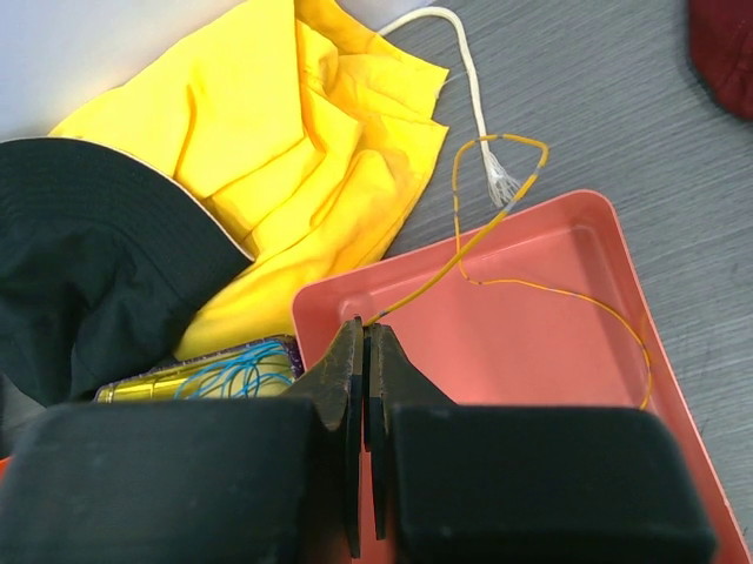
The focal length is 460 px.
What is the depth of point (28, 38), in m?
0.270
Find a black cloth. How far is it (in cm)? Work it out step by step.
Location: (113, 257)
Edges: (125, 155), (125, 376)
Span in the image = 376 - 155 = 221 px
True span ≈ 15.6 cm
Distance = focal length * true span / span in the image = 460 * 15.6 / 221 = 32.5 cm
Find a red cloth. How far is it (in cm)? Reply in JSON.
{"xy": [720, 22], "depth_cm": 24.2}
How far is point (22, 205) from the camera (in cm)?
33.2
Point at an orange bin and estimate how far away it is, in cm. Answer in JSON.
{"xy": [500, 343], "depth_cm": 28.5}
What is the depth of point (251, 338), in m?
0.341
